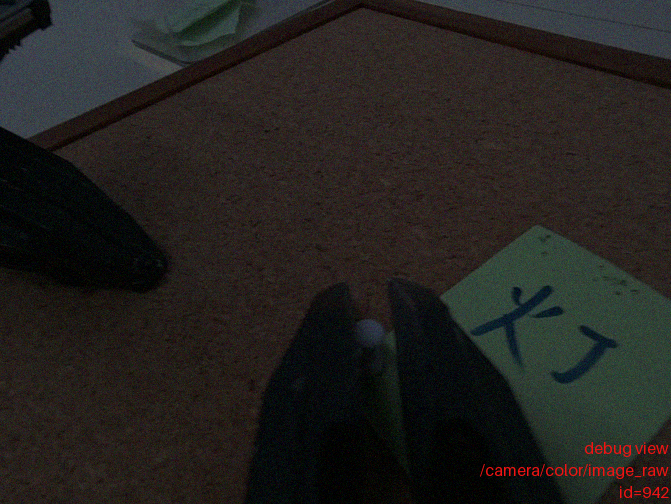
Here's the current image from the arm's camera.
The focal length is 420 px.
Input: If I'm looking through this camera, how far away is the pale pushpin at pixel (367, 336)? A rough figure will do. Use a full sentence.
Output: In camera coordinates, the pale pushpin at pixel (367, 336) has a depth of 88 millimeters.
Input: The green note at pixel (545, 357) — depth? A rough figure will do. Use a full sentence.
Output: From the viewpoint of this photo, the green note at pixel (545, 357) is 94 millimeters away.
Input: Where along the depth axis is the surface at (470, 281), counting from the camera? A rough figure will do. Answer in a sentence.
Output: The distance between the camera and the surface at (470, 281) comes out to 110 millimeters.
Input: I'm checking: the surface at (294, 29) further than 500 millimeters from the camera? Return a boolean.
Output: false
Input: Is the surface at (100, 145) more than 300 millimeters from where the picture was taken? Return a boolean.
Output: false
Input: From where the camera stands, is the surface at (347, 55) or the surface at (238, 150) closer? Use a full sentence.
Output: From the camera's viewpoint, the closer of the surface at (347, 55) and the surface at (238, 150) is the surface at (238, 150).
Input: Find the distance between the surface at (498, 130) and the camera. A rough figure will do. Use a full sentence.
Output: From the look of it, the surface at (498, 130) is 153 millimeters from the camera.
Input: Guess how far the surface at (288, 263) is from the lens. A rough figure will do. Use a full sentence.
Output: From the lens, the surface at (288, 263) is about 124 millimeters away.
